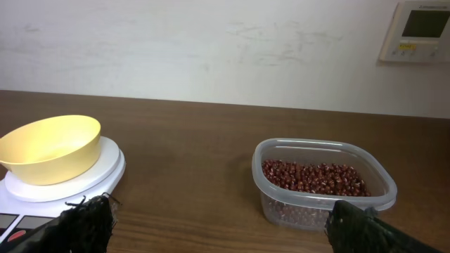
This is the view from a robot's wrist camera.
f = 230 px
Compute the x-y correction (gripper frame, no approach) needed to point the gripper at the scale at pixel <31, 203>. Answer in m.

To line the gripper up with the scale at pixel <31, 203> in its own frame, it should move 0.236 m to the left and 0.131 m down.

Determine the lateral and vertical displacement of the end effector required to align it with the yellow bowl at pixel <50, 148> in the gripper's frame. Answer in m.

Move the gripper 0.261 m to the left and 0.101 m down.

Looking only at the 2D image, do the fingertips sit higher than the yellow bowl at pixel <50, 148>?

No.

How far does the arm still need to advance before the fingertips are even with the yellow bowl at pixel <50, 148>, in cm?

Approx. 22.3 cm.

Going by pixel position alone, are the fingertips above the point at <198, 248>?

Yes.

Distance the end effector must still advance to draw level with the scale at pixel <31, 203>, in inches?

Roughly 5.5 in.

